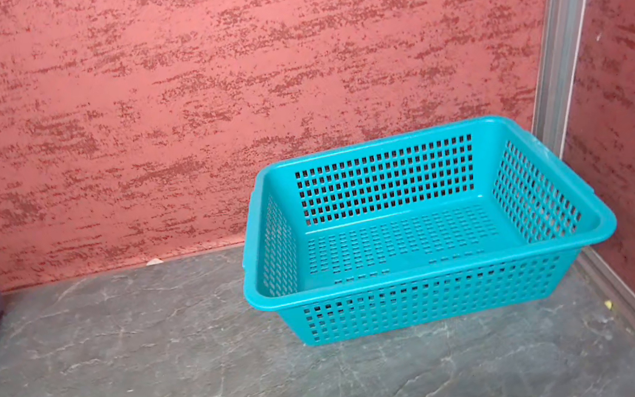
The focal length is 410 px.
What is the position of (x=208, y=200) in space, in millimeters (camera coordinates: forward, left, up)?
(621, 162, -5)

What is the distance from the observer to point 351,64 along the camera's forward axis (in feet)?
1.751

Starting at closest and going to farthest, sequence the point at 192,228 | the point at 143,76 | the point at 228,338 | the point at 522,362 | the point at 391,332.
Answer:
1. the point at 522,362
2. the point at 391,332
3. the point at 228,338
4. the point at 143,76
5. the point at 192,228

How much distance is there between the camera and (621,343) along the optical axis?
37.1 centimetres

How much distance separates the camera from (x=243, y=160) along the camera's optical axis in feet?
1.936

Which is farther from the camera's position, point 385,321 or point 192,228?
point 192,228

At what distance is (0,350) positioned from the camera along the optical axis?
1.815 ft

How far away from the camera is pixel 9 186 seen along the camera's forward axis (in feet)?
1.942

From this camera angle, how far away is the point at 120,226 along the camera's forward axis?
0.636 meters

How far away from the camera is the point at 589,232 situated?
350 millimetres

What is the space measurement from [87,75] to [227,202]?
229mm

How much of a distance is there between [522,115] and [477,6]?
165 millimetres

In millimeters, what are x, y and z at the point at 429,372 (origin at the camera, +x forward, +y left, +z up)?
(393, -112, -162)

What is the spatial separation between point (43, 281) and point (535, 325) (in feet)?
2.411

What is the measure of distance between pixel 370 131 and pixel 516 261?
0.905 feet

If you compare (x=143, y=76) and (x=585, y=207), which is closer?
(x=585, y=207)

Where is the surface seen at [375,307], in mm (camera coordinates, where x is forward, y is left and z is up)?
(400, -59, -102)

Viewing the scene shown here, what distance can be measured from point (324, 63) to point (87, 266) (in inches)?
18.86

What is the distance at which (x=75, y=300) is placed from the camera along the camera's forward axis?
0.606m

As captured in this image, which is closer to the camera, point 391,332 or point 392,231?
point 391,332

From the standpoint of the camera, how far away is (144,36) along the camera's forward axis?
1.650ft

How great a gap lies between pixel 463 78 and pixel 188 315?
0.467 meters

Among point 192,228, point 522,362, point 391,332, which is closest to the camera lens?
point 522,362
